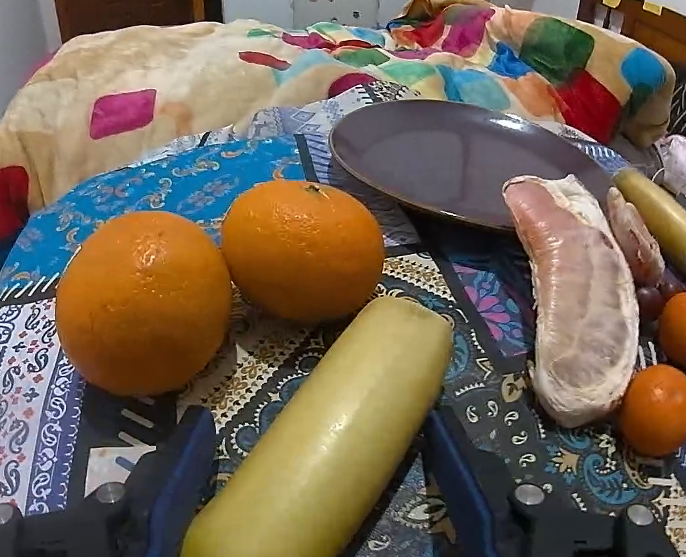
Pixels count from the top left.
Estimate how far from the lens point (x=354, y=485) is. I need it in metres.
around 0.090 m
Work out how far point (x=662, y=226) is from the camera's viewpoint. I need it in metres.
around 0.203 m
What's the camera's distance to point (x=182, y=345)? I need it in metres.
around 0.116 m
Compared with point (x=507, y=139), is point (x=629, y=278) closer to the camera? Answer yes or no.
yes
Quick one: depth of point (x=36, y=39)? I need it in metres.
around 1.545 m
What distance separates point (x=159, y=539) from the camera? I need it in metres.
around 0.060 m
